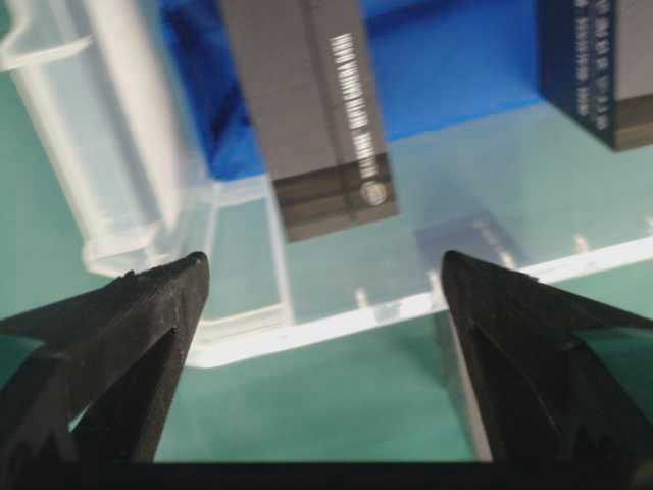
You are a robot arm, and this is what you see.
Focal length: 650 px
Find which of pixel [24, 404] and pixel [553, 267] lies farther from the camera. Pixel [553, 267]
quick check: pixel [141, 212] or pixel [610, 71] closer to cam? Pixel [141, 212]
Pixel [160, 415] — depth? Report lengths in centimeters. 14 centimeters
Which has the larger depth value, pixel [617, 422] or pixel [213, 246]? Pixel [213, 246]
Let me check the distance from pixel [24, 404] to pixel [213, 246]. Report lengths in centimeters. 23 centimeters
